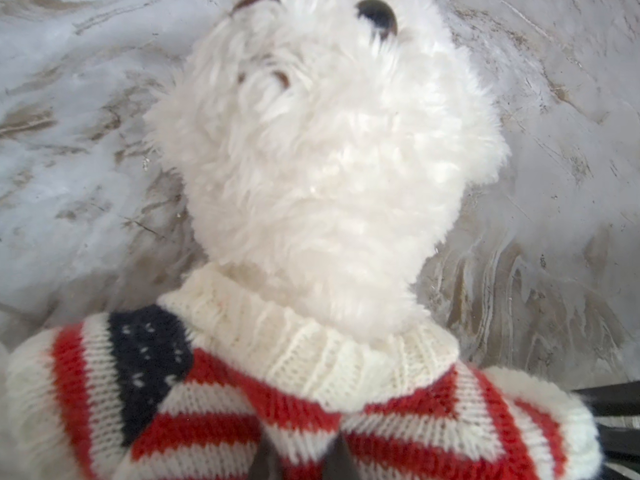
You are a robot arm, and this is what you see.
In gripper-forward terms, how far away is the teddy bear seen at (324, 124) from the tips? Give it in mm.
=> 28 mm.
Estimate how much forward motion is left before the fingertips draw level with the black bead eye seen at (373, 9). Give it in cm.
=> 5.3 cm.
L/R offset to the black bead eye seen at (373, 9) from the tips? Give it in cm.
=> Right: 2.3 cm.
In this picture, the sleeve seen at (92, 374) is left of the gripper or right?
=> Left.
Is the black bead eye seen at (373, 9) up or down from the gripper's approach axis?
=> Up.
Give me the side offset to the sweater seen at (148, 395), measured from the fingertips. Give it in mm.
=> Left: 38 mm.
